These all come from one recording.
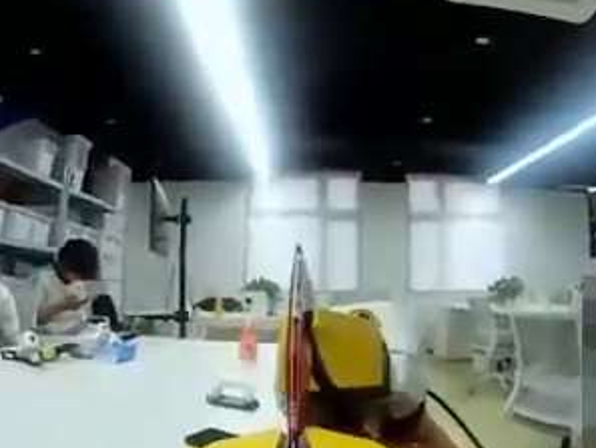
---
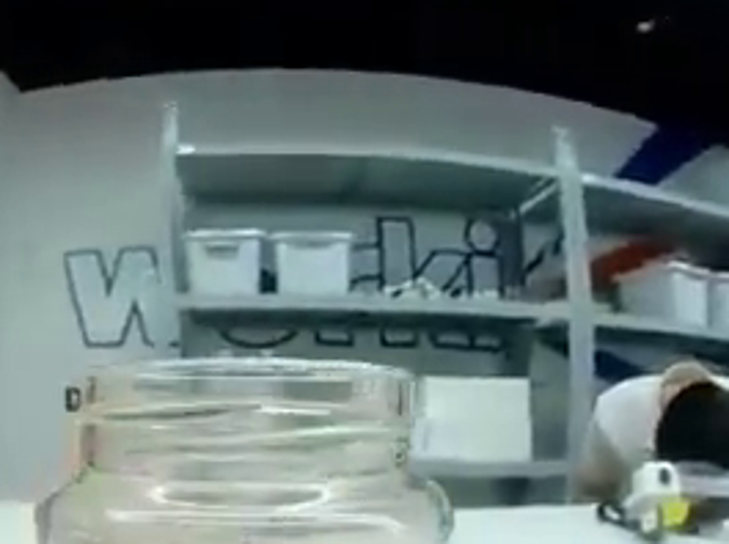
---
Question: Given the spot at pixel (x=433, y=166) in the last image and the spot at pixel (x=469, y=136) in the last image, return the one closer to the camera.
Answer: spot at pixel (x=433, y=166) in the last image

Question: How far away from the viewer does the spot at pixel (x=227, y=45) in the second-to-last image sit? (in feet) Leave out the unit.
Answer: 8.4

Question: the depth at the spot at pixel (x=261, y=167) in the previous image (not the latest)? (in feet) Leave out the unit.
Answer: 18.4

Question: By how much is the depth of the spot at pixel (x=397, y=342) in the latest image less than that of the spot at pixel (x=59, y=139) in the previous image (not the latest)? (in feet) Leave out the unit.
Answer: 3.0

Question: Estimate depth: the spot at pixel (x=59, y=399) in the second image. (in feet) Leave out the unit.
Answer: 7.4

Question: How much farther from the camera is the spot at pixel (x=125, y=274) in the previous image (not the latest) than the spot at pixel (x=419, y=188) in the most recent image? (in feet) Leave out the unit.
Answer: 8.3

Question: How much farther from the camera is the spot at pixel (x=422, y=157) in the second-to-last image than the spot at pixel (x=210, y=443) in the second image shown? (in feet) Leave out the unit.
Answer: 16.0

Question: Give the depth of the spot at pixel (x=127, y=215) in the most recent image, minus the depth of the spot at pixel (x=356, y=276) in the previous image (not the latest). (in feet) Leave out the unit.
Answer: -10.0

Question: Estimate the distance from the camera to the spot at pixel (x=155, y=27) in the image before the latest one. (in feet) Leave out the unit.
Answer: 8.3

